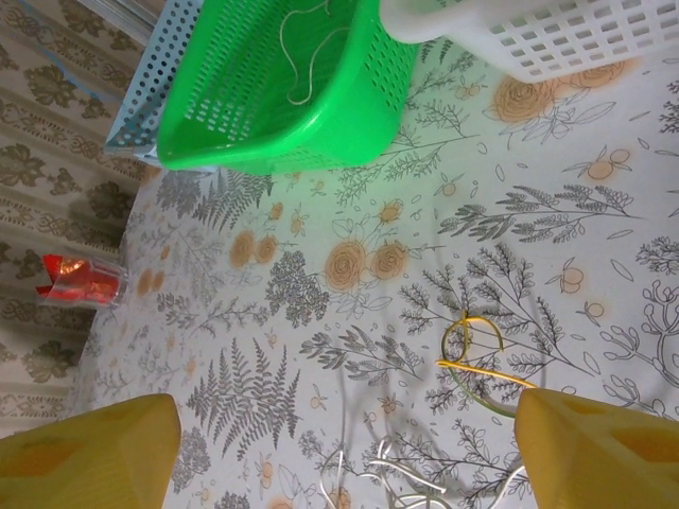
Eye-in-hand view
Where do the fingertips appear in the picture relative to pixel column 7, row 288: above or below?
Below.
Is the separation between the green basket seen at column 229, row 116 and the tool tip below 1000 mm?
Yes.
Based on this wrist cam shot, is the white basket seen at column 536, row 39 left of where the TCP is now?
No.
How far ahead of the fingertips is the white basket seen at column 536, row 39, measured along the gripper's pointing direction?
159 mm.
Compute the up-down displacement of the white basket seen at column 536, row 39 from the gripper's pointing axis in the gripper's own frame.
Up: 82 mm.
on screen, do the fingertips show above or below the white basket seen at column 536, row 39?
Below.
